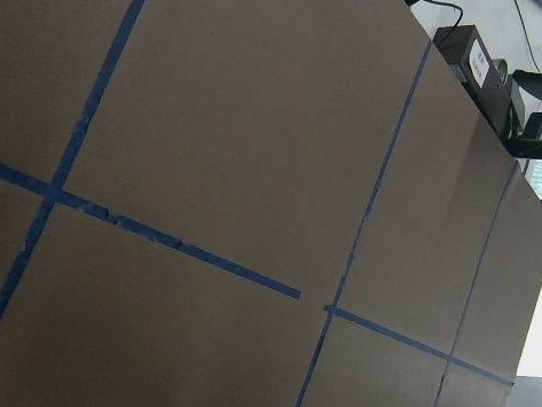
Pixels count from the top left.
What distance separates the spot at pixel (78, 265) from the camera?
Answer:
approximately 42.3 centimeters
which is deeper the spot at pixel (324, 126) or the spot at pixel (211, 52)
Answer:
the spot at pixel (324, 126)
distance from camera to the spot at pixel (394, 386)?
Answer:
approximately 82.9 centimeters
What's the as-the-crow-flies distance from the spot at pixel (423, 198) to the spot at pixel (414, 300)?
Answer:
approximately 16.2 centimeters
